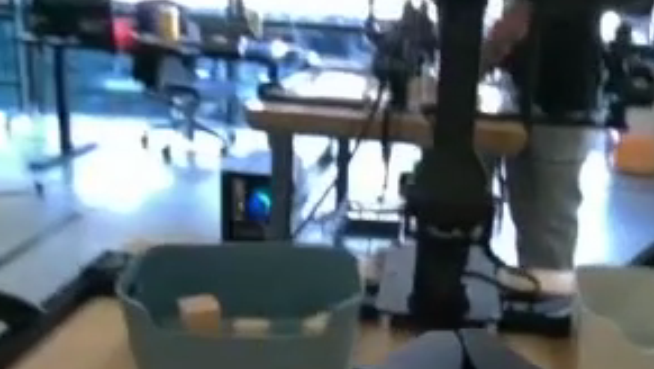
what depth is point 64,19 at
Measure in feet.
That's 14.2 feet.
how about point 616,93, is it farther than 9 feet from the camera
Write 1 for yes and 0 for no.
0
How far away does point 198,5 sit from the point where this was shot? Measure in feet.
14.4 feet from the camera.
